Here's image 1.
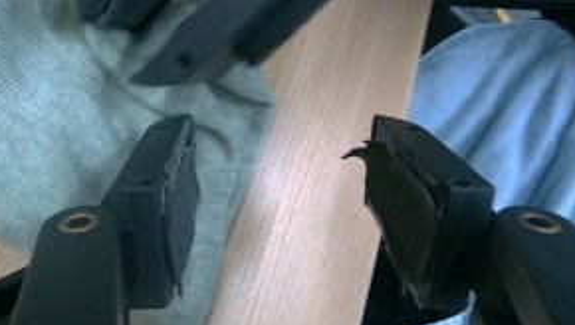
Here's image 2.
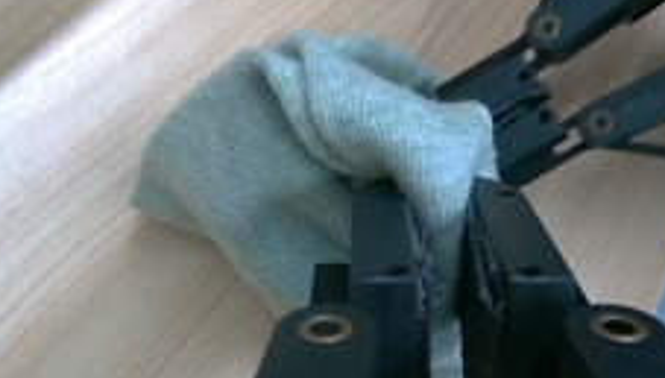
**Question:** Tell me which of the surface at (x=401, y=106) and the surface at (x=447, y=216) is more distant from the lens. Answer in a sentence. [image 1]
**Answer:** Comparing how far the surface at (x=401, y=106) and the surface at (x=447, y=216) are from the camera, the farther is the surface at (x=401, y=106).

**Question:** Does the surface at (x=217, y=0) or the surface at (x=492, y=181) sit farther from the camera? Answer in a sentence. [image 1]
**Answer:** Of the surface at (x=217, y=0) and the surface at (x=492, y=181), the more distant from the viewpoint is the surface at (x=492, y=181).

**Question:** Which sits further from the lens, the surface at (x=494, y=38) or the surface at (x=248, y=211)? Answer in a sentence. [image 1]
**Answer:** Of the surface at (x=248, y=211) and the surface at (x=494, y=38), the more remote from the camera is the surface at (x=494, y=38).

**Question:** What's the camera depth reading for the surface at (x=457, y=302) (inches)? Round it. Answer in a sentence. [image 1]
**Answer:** The surface at (x=457, y=302) appears at a camera distance of 3 inches.

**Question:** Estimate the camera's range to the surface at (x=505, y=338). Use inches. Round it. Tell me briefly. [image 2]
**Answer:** The surface at (x=505, y=338) sits 3 inches from the camera.

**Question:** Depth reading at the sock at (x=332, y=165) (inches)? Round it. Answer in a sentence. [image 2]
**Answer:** From the lens, the sock at (x=332, y=165) is about 4 inches away.

